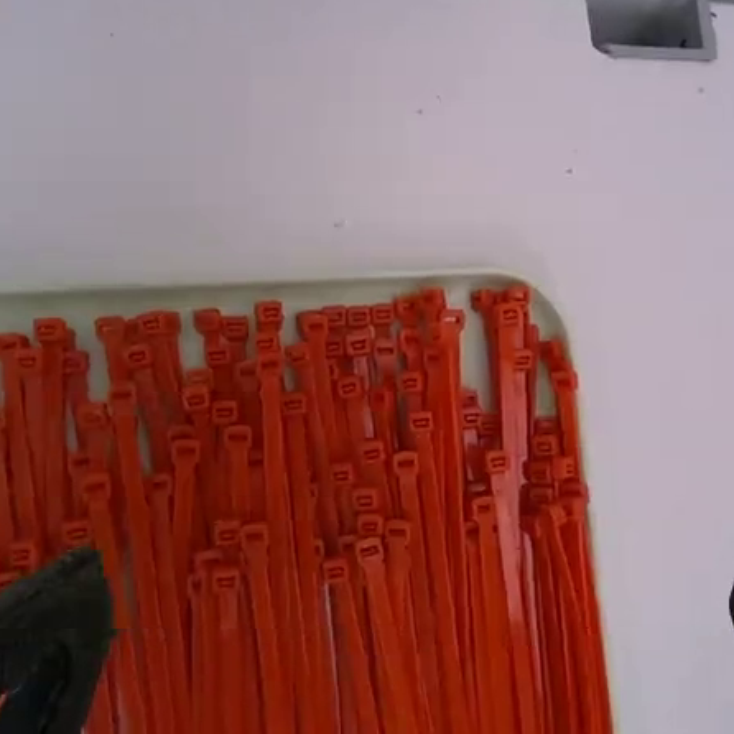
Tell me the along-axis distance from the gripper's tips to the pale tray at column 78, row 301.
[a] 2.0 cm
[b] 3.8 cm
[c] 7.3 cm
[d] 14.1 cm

[d] 14.1 cm

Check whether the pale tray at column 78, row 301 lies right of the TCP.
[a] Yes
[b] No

[b] No

